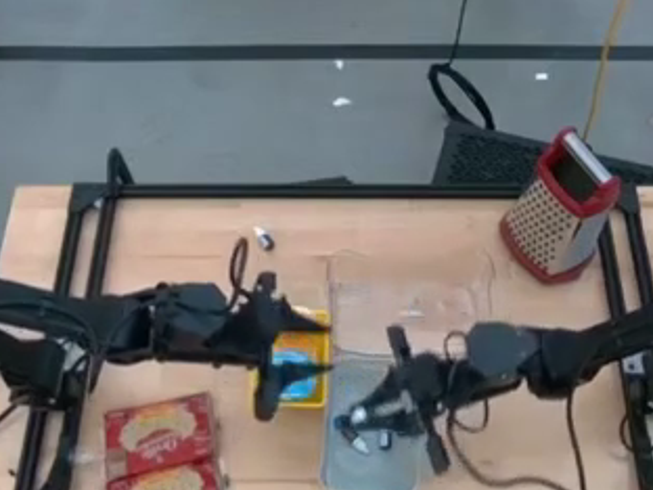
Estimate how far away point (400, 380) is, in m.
0.797
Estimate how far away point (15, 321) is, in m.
0.710
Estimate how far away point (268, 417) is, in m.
0.779
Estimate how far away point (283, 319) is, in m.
0.835
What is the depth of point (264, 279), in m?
0.831
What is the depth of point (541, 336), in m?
0.789
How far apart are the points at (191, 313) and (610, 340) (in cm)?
45.8
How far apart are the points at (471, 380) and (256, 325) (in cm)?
25.8
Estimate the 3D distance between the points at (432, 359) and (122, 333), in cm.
34.7
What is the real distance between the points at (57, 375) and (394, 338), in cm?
47.5
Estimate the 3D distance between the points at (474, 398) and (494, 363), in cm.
9.3
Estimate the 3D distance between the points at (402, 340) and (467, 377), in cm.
9.0
